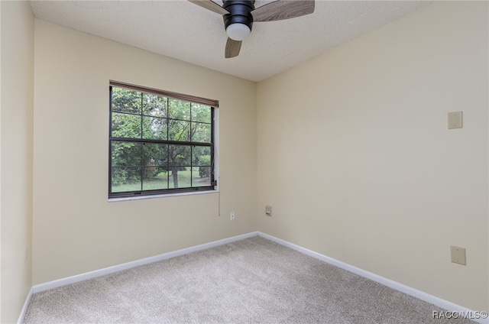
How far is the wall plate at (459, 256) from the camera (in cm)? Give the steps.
Edge pixels: (458, 246), (458, 264)
Real size: about 13.4 cm
Size in the image = 264 - 246 = 18 px
Focal length: about 240 px
Depth = focal length * real size / size in the image = 240 * 13.4 / 18 = 178.7 cm
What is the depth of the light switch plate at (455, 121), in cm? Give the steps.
Edge pixels: (455, 111), (455, 129)
Real size: about 13.1 cm
Size in the image = 129 - 111 = 18 px
Depth = focal length * real size / size in the image = 240 * 13.1 / 18 = 174.7 cm
